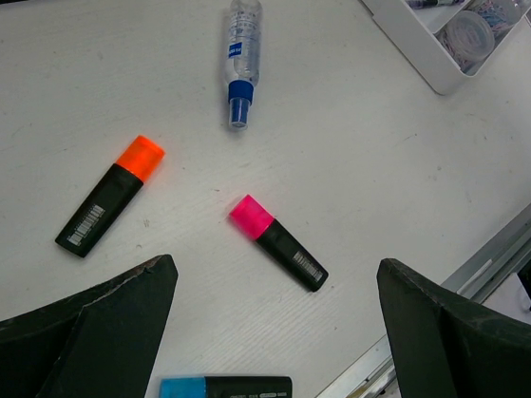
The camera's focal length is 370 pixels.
1. Was the camera aimed too far right to have the orange highlighter at <110, 196> centred?
A. yes B. no
A. yes
2. If a vertical line is drawn on the image halfway between the blue highlighter at <224, 394> and the orange highlighter at <110, 196>, is the blue highlighter at <224, 394> to its left or right?
A. left B. right
B. right
3. If you slide a card upward over the picture from the bottom, which of the orange highlighter at <110, 196> or the blue highlighter at <224, 394> disappears later?
A. the orange highlighter B. the blue highlighter
A. the orange highlighter
